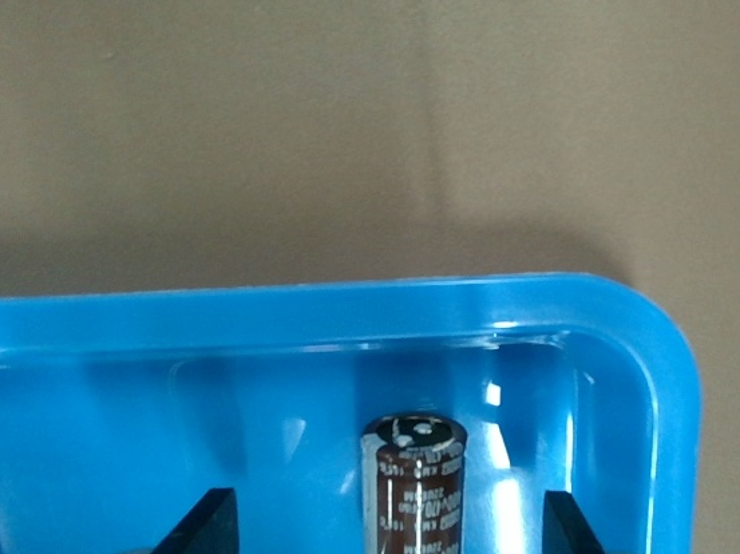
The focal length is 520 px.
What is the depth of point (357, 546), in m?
0.172
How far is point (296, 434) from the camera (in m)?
0.163
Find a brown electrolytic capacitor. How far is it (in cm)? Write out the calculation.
Location: (419, 505)
Opposite edges: (363, 508), (462, 508)
Apparent span = 462 - 363 = 99 px
Physical span ≈ 2.7 cm
Depth = focal length × physical span / apparent span = 520 × 2.7 / 99 = 14.2 cm
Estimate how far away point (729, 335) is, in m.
0.159
